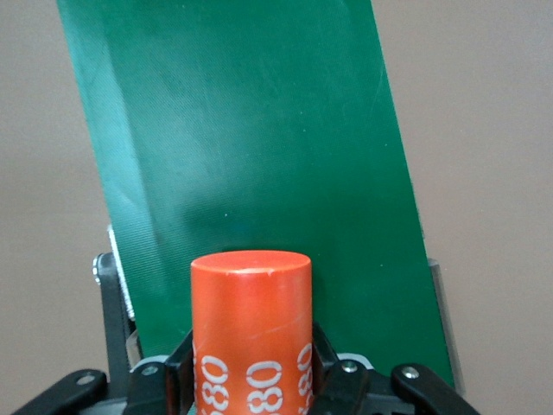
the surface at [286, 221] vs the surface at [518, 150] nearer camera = The surface at [286, 221]
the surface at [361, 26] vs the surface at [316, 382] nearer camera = The surface at [316, 382]
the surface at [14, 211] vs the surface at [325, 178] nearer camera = The surface at [325, 178]
